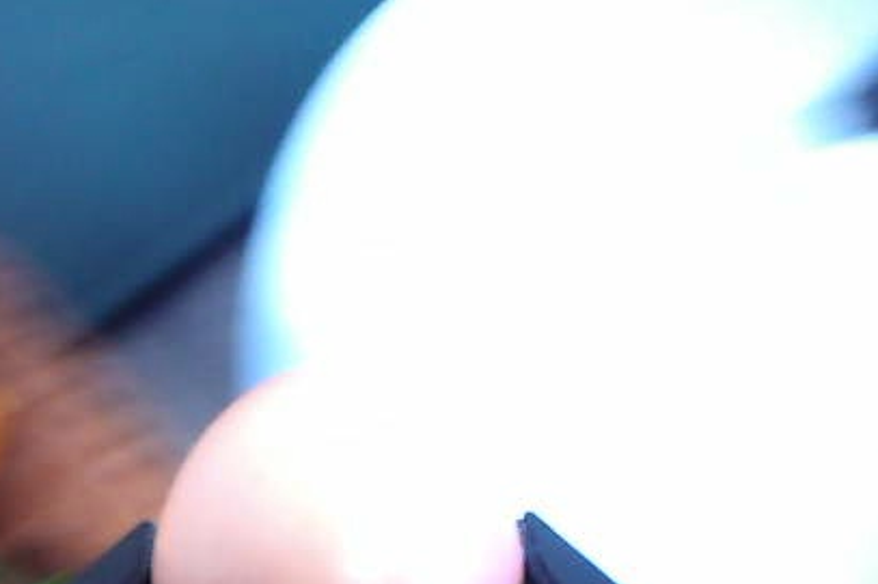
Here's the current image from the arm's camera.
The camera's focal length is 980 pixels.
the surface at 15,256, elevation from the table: 0.0 cm.
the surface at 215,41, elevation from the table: 0.0 cm.
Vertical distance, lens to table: 34.0 cm.
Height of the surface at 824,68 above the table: 15.6 cm.
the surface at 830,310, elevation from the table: 13.6 cm.
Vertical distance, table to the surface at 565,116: 15.5 cm.
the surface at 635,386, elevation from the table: 13.8 cm.
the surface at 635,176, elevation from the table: 15.0 cm.
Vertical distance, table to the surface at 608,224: 14.8 cm.
